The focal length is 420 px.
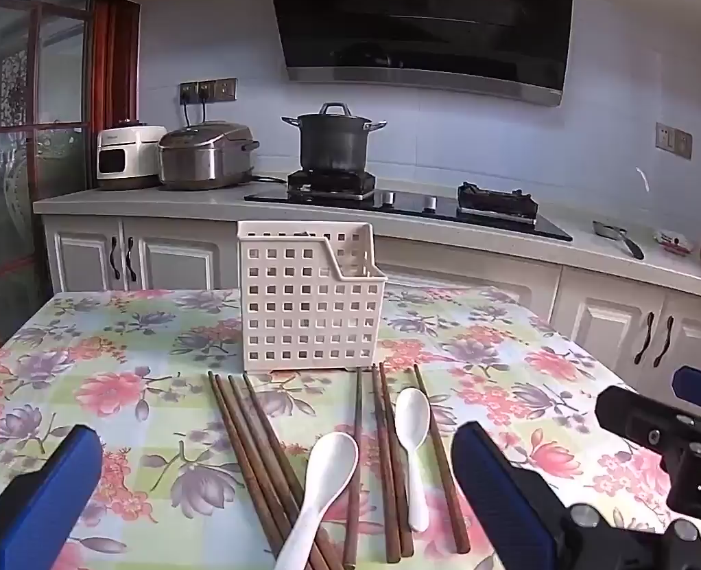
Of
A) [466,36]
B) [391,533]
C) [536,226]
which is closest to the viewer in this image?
[391,533]

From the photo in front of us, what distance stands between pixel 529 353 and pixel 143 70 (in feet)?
5.841

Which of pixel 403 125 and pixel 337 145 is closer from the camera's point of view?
pixel 337 145

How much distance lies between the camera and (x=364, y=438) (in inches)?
13.83

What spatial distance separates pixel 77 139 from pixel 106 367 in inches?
59.08

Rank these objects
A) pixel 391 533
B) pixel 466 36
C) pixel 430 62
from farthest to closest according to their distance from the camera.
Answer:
pixel 430 62, pixel 466 36, pixel 391 533

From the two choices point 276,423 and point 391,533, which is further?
point 276,423

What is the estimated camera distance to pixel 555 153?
1.288m

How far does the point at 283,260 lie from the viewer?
396 mm

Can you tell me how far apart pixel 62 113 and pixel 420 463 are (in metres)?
1.750

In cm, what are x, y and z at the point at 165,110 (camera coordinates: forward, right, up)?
(152.9, -73.4, 74.0)

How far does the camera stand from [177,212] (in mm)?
992

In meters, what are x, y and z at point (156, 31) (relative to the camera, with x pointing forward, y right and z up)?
(1.427, -0.767, 1.102)

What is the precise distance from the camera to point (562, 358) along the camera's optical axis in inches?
21.10

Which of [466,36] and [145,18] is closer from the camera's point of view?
[466,36]

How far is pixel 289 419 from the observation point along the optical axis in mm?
364

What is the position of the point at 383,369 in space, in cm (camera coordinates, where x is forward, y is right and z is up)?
(45.7, 3.8, -9.2)

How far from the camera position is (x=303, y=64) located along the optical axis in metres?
1.269

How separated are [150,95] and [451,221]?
1385 mm

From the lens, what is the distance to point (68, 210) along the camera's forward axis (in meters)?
1.072

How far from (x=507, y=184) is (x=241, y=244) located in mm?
1215

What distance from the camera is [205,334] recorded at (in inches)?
20.11

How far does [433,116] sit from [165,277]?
1.001m
